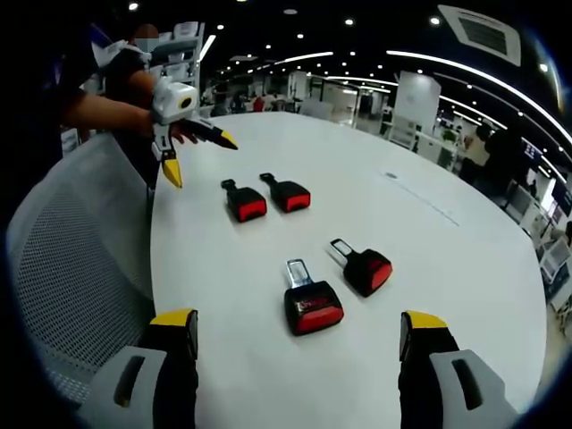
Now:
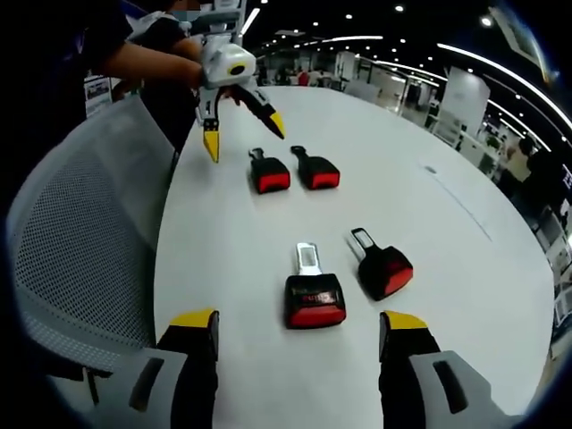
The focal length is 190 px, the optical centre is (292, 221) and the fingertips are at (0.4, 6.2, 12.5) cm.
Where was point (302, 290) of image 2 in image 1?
[302, 299]
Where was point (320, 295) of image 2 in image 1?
[318, 300]
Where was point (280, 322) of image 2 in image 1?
[285, 330]
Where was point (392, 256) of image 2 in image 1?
[371, 257]
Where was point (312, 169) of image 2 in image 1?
[284, 193]
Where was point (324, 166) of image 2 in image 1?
[295, 189]
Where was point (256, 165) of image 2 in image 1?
[233, 196]
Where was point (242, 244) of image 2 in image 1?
[234, 269]
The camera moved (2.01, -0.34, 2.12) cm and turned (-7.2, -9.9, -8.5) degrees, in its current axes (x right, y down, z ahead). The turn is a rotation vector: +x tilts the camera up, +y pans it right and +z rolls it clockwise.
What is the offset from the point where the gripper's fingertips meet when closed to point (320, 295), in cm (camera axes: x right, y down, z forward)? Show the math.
Match in image 1: (318, 300)
Lens distortion: small
With the camera's turn undone = (318, 300) rotated by (7.2, 9.9, 8.5) degrees = (340, 281)
Parallax in x = 340 - 320 = 20 px
Pixels from centre = 340 - 292 = 48 px
Depth = (focal length · move right - pixels from centre · move ahead) / parallax = (190 · 2.01 - 48 · 2.12) / 20 = (381.9 - 101.76) / 20 = 280.14 / 20 = 14.0 cm
Right of the camera ≈ 2.2 cm
Down from the camera ≈ 5.8 cm
Offset = (right, down, depth) - fingertips = (2.2, 5.8, 14.0) - (0.4, 6.2, 12.5) = (1.8, -0.4, 1.5) cm
Is that point where the fingertips would close? maybe
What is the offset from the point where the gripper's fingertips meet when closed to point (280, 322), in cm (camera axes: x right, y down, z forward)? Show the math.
Match in image 1: (285, 330)
Lens distortion: too large to triangulate
Estimated depth ≈ 15.5 cm
Right of the camera ≈ -1.1 cm
Down from the camera ≈ 9.2 cm
Offset = (right, down, depth) - fingertips = (-1.1, 9.2, 15.5) - (0.4, 6.2, 12.5) = (-1.5, 3.0, 3.0) cm
Is that point where the fingertips would close? no
